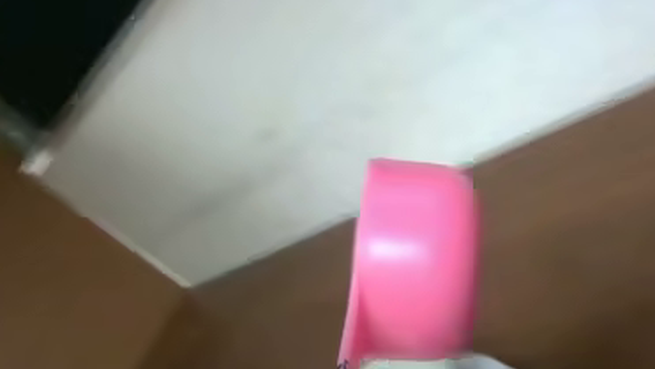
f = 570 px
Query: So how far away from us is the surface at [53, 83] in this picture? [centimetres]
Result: That's 107.0 centimetres.
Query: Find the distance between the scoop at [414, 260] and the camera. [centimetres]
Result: The depth is 10.4 centimetres.
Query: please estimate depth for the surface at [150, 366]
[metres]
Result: I'd say 0.996 metres.
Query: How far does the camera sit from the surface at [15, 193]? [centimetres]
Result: About 103.5 centimetres from the camera.
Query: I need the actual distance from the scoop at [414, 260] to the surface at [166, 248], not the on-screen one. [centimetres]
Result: Close to 102.8 centimetres.
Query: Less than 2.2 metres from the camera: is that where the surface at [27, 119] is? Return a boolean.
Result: True
